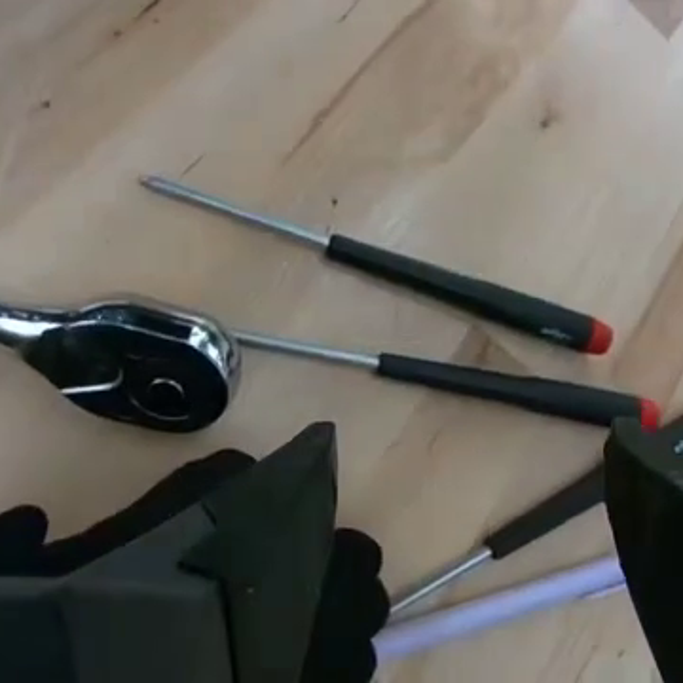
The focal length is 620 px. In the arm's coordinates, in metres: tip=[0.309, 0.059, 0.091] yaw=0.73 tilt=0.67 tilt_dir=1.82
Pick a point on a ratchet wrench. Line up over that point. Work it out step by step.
Ratchet wrench: pixel (120, 357)
Spot straight below the gripper: (344, 474)
Gap right in the image ≈ -0.068 m
Gap up in the image ≈ 0.029 m
Image right, in the arm's axes = (cos(yaw), sin(yaw)) = (cos(0.73), sin(0.73)) = (0.745, 0.667)
Image up, in the arm's axes = (-sin(yaw), cos(yaw)) = (-0.667, 0.745)
Move = gap right × image right + gap up × image up = -0.068 × (0.745, 0.667) + 0.029 × (-0.667, 0.745) = (-0.070, -0.024) m
Target = tip + move = (0.309, 0.059) + (-0.070, -0.024) = (0.239, 0.035) m
Distance to move = √((-0.070)² + (-0.024)²) = 0.074 m
Already lined up (within 0.02 m)? 0.074 ≥ 0.02, so no
